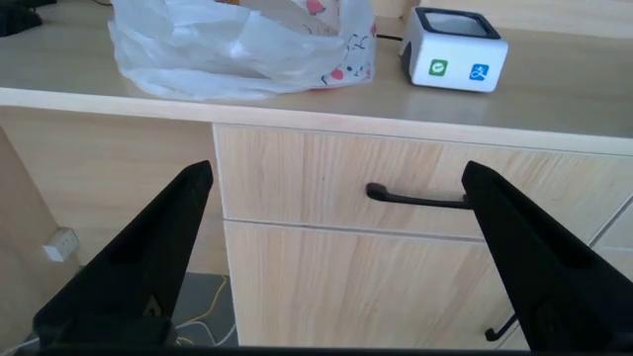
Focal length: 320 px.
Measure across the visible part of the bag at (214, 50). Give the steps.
Physical span ≈ 29.0 cm
Edge pixels: (114, 50), (375, 50)
Span in the image = 375 - 114 = 261 px
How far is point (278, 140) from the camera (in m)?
0.322
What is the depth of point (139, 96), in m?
0.300
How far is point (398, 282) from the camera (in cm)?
47.1
